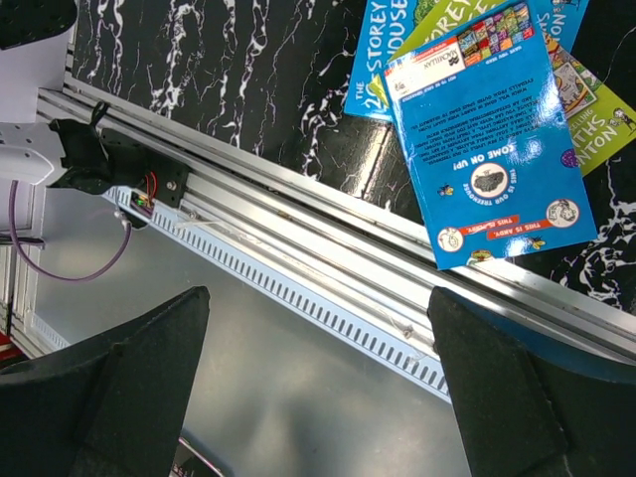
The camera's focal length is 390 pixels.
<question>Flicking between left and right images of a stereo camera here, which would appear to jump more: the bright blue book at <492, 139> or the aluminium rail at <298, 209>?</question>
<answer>the bright blue book</answer>
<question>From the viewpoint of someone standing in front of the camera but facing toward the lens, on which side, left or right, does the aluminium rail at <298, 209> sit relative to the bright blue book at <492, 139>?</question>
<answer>right</answer>
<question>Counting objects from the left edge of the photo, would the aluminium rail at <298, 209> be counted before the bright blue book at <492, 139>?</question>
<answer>yes</answer>
